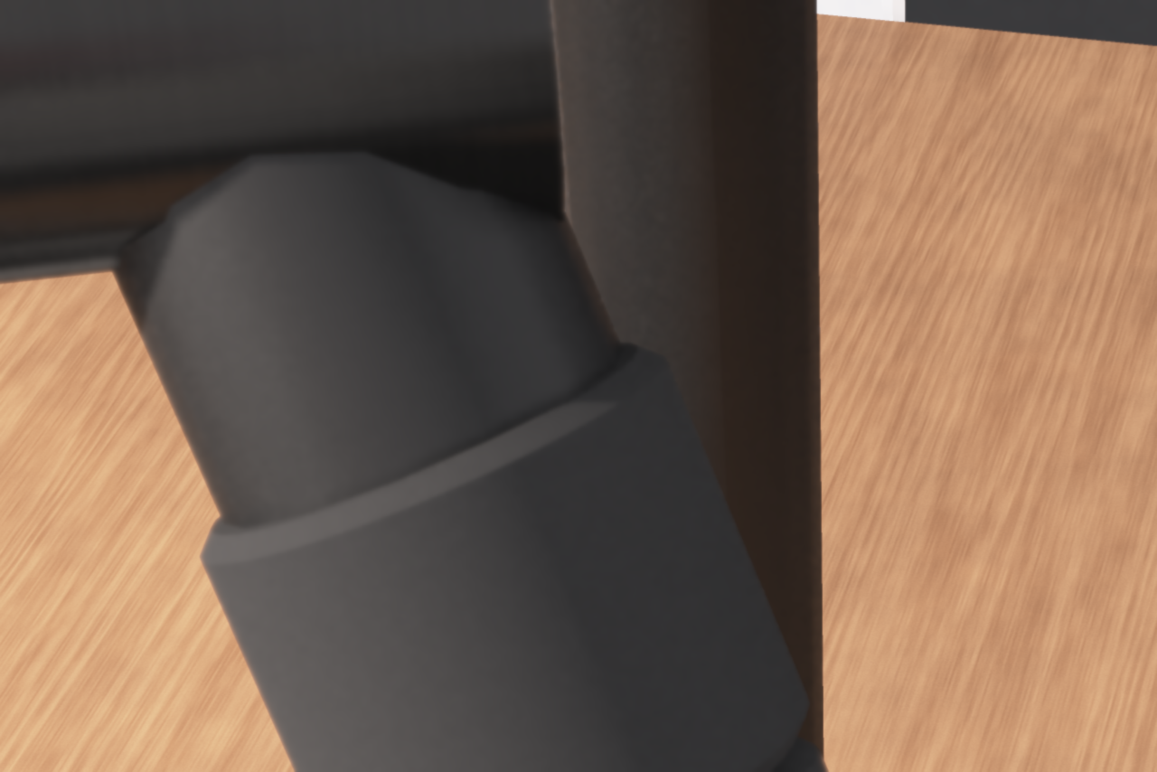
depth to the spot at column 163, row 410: 1.4m
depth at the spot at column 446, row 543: 0.4m
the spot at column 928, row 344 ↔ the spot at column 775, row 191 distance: 0.7m
